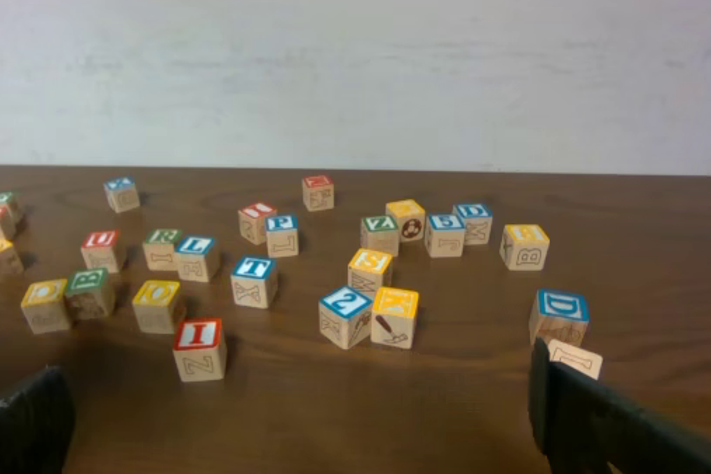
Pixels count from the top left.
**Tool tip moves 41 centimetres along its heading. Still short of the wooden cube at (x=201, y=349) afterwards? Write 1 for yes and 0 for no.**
0

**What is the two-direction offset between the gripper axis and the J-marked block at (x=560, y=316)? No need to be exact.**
right: 18 centimetres, down: 11 centimetres

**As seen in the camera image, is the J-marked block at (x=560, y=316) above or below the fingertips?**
above

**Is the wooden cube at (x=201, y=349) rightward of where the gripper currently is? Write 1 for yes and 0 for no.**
0

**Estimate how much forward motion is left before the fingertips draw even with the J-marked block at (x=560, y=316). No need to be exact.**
20 centimetres

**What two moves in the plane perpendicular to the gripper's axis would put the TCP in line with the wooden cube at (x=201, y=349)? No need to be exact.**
left: 7 centimetres, down: 12 centimetres

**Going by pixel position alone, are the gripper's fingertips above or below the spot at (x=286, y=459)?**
above

